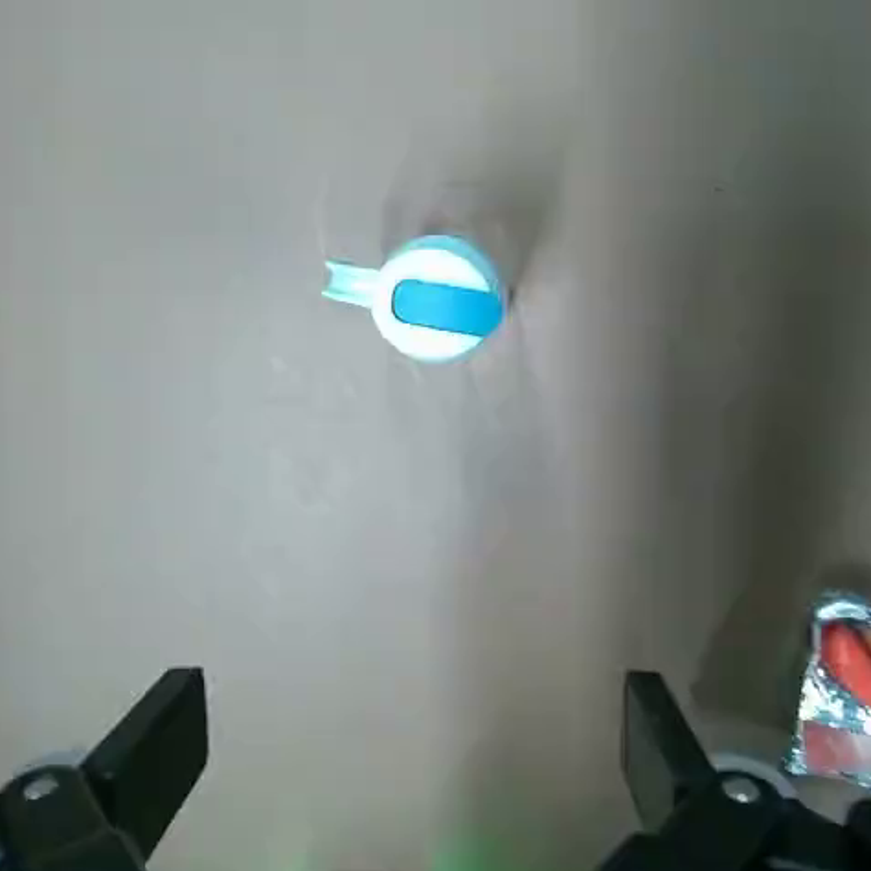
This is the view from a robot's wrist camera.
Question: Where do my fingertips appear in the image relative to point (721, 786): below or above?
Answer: above

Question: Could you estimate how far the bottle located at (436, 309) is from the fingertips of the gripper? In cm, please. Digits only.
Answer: 22.6

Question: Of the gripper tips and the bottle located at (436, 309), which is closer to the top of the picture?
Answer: the bottle located at (436, 309)

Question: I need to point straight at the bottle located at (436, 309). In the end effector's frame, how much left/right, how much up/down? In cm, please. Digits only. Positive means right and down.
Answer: -0.5, -9.4

